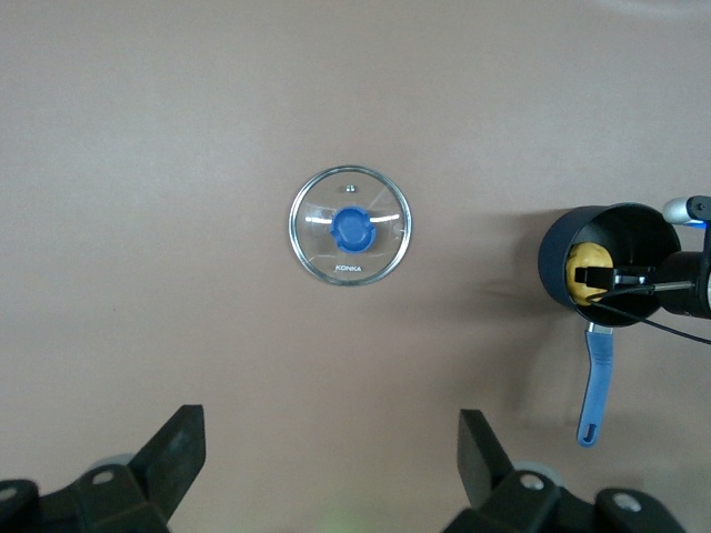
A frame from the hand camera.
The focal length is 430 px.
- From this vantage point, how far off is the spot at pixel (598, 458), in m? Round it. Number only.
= 0.71
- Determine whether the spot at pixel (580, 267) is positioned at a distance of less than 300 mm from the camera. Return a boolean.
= false
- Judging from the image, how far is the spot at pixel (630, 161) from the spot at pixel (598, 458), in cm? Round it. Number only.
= 48
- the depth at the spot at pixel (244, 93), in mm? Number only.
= 580
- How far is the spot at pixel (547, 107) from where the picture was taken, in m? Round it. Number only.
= 0.62
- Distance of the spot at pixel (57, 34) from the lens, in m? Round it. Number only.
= 0.55
